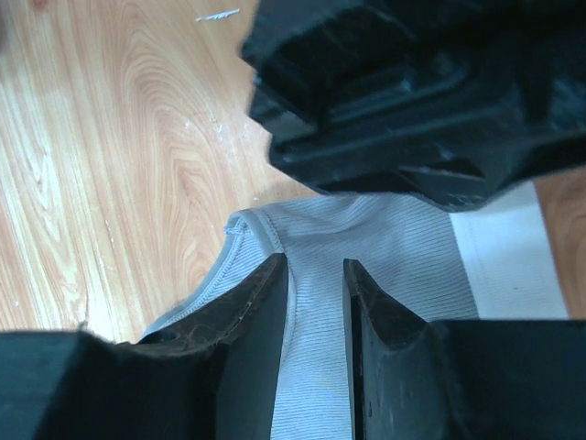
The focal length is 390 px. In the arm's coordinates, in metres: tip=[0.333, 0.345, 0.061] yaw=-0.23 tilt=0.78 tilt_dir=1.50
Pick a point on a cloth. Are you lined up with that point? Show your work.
Cloth: pixel (383, 229)
Going straight down, the gripper lands at: (327, 250)
Gap right in the picture ≈ 0.025 m
Gap up in the picture ≈ 0.009 m
Picture right, in the arm's axes = (cos(yaw), sin(yaw)) = (cos(-0.23), sin(-0.23)) = (0.974, -0.228)
Picture up, in the arm's axes = (-sin(yaw), cos(yaw)) = (0.228, 0.974)
Move = gap right · picture right + gap up · picture up = 0.025 · (0.974, -0.228) + 0.009 · (0.228, 0.974) = (0.026, 0.003) m
Target = tip + move = (0.333, 0.345) + (0.026, 0.003) = (0.359, 0.348) m
Distance to move = √(0.026² + 0.003²) = 0.026 m
Lined up (within 0.02 m)? 0.026 ≥ 0.02, so no
